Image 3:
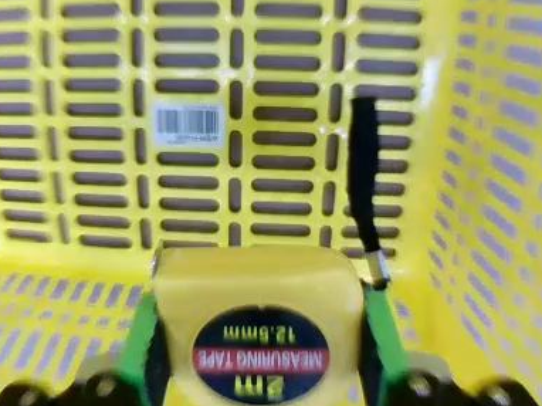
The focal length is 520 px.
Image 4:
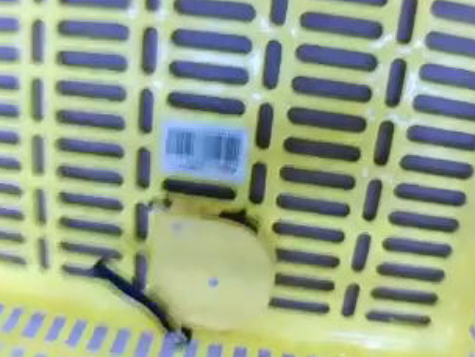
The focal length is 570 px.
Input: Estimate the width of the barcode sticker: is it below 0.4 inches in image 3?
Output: No
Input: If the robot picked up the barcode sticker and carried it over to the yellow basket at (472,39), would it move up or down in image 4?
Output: Up
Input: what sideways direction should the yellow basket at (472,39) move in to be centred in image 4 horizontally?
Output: Left
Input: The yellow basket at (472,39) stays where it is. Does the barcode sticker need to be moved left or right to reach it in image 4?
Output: Right
